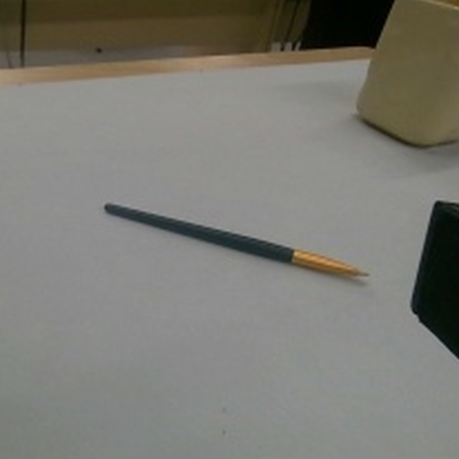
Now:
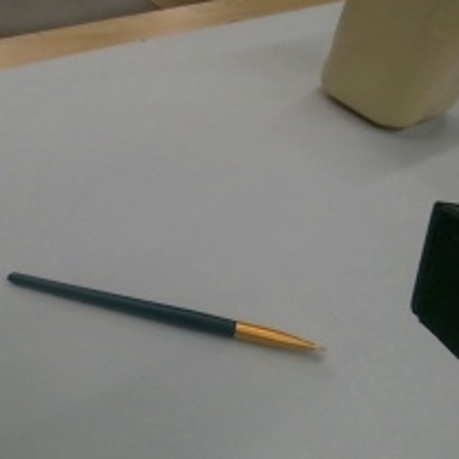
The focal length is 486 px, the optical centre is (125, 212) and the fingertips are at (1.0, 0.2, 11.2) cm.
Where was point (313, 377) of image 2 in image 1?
[358, 295]
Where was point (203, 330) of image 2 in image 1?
[265, 257]
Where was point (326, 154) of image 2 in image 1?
[362, 159]
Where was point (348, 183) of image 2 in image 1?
[382, 179]
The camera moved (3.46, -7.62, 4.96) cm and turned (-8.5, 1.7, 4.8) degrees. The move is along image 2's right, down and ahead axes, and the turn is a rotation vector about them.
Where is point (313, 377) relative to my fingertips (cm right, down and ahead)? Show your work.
Match in image 1: (358, 295)
Lens distortion: small
Corrected for the turn = (358, 295) rotated by (8.5, -1.7, -4.8) degrees = (341, 203)
Disparity in y = 203 − 377 = -174 px
Pixels from centre = 203 − 212 = -9 px
Depth = (focal length × move down − pixels from centre × move ahead) / disparity = (486 × (-7.62) − (-9) × 4.96) / (-174) = (-3703.32 − (-44.64)) / (-174) = -3658.68 / (-174) = 21.0 cm
Right of the camera = (x − centre x) × depth / focal length = (313 − 125) × 21.0 / 486 = 8.1 cm
Down from the camera = (y − centre y) × depth / focal length = (377 − 212) × 21.0 / 486 = 7.1 cm
From the fingertips = (right, down, depth) − fingertips = (8.1, 7.1, 21.0) − (1.0, 0.2, 11.2) = (7.1, 6.9, 9.8) cm
Between the fingers? no
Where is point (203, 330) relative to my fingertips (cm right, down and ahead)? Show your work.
Match in image 1: (265, 257)
Lens distortion: small
Corrected for the turn = (265, 257) rotated by (8.5, -1.7, -4.8) degrees = (250, 174)
Disparity in y = 174 − 330 = -156 px
Pixels from centre = 174 − 212 = -38 px
Depth = (focal length × move down − pixels from centre × move ahead) / disparity = (486 × (-7.62) − (-38) × 4.96) / (-156) = (-3703.32 − (-188.48)) / (-156) = -3514.84 / (-156) = 22.5 cm
Right of the camera = (x − centre x) × depth / focal length = (203 − 125) × 22.5 / 486 = 3.6 cm
Down from the camera = (y − centre y) × depth / focal length = (330 − 212) × 22.5 / 486 = 5.5 cm
From the fingertips = (right, down, depth) − fingertips = (3.6, 5.5, 22.5) − (1.0, 0.2, 11.2) = (2.6, 5.3, 11.3) cm
Between the fingers? no
